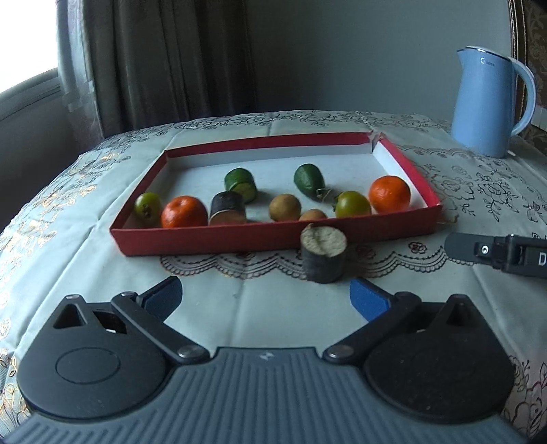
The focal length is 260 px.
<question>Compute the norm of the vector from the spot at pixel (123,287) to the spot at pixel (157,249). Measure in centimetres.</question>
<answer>4.9 centimetres or so.</answer>
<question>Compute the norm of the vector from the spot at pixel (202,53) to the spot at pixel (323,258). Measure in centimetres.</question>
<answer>108.7 centimetres or so.</answer>
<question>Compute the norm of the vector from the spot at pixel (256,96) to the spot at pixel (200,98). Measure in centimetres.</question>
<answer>44.0 centimetres or so.</answer>
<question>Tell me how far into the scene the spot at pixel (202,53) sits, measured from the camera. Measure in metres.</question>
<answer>Roughly 0.911 metres.</answer>
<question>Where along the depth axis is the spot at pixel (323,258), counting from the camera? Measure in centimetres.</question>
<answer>Roughly 17.5 centimetres.</answer>
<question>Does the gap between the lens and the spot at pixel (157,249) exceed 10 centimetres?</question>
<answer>Yes</answer>
